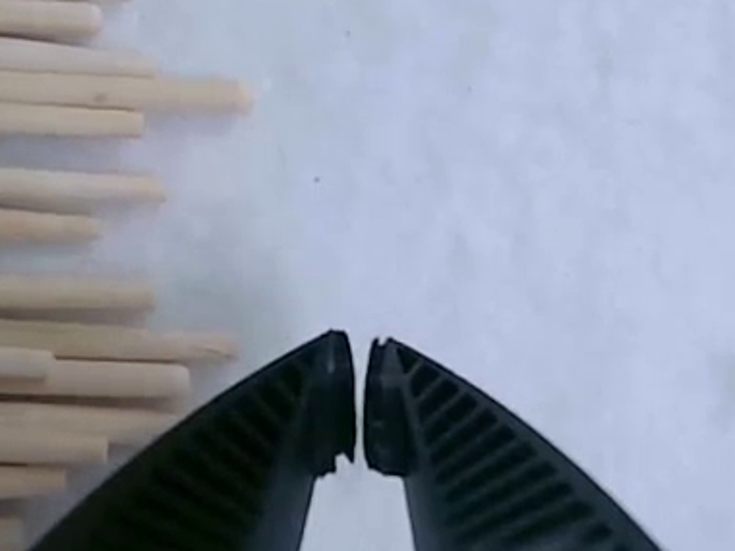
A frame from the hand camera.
Query: Let me check the distance from the spot at pixel <277, 155> to the spot at pixel <629, 240>.
1) 5 centimeters 2) 3 centimeters 3) 2 centimeters 4) 7 centimeters
Result: 4)
Query: From the camera, how far is the spot at pixel <517, 134>?
1) 2 centimeters 2) 17 centimeters 3) 4 centimeters 4) 8 centimeters
Result: 2)
Query: depth of the spot at pixel <706, 488>
1) 9 centimeters 2) 30 centimeters 3) 16 centimeters
Result: 3)
